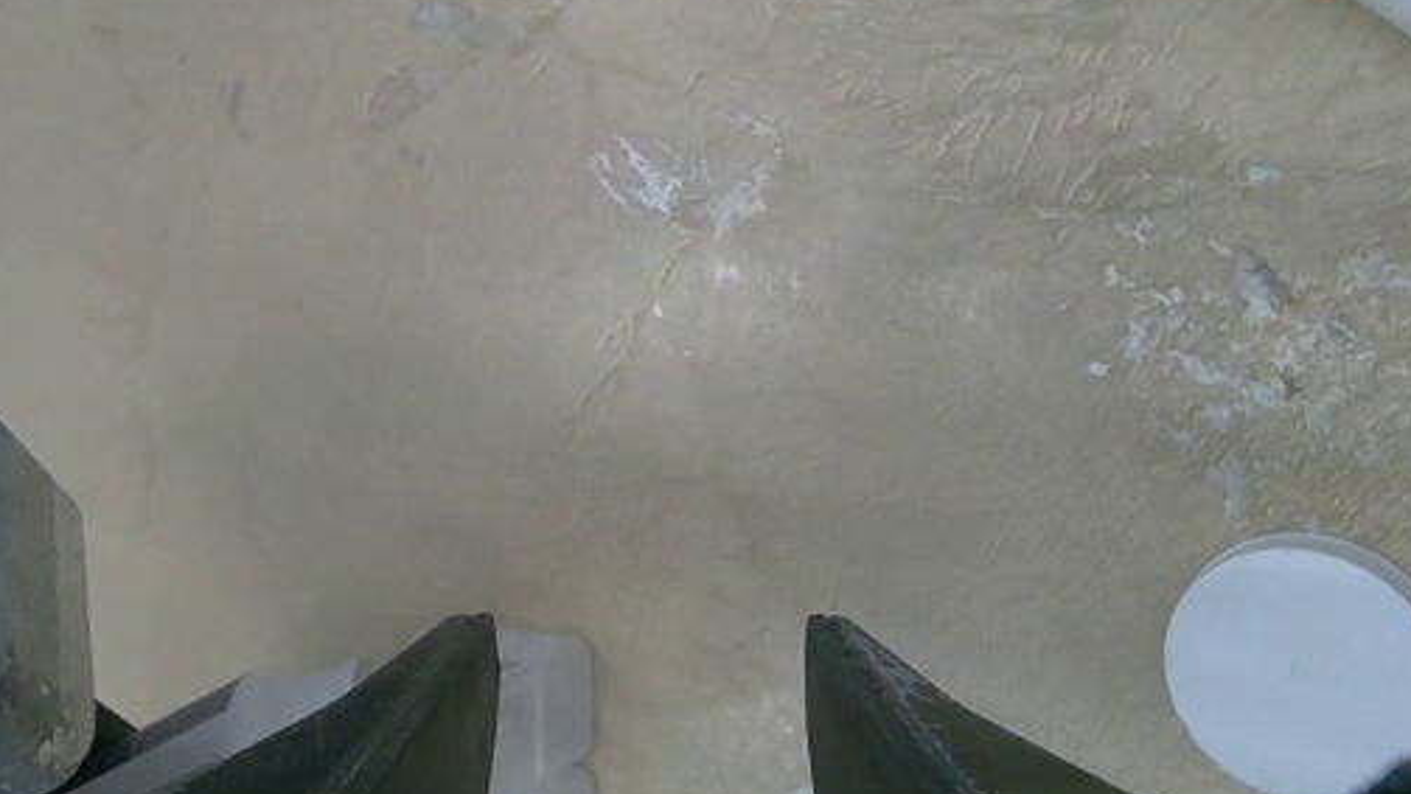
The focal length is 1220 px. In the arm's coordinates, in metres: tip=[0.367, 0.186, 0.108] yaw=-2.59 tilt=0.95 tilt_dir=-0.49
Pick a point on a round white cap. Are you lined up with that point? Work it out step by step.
Round white cap: pixel (1311, 657)
Spot straight below the gripper: (943, 521)
Error right in the picture ≈ 0.062 m
Error up in the picture ≈ -0.015 m
Picture right, in the arm's axes = (cos(yaw), sin(yaw)) = (cos(-2.59), sin(-2.59)) = (-0.852, -0.524)
Picture up, in the arm's axes = (-sin(yaw), cos(yaw)) = (0.524, -0.852)
Move = error right · picture right + error up · picture up = 0.062 · (-0.852, -0.524) + (-0.015) · (0.524, -0.852) = (-0.061, -0.020) m
Target = tip + move = (0.367, 0.186) + (-0.061, -0.020) = (0.306, 0.166) m
Distance to move = √((-0.061)² + (-0.020)²) = 0.064 m
Lined up (within 0.02 m)? 0.064 ≥ 0.02, so no
